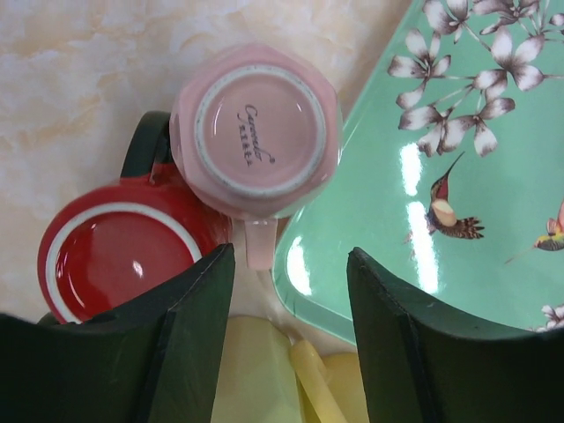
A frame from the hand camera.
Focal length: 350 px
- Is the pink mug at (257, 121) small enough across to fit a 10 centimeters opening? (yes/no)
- yes
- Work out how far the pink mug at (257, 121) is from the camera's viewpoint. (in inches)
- around 4.9 inches
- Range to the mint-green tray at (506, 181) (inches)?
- around 10.0 inches
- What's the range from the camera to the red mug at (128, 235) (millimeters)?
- around 151 millimeters
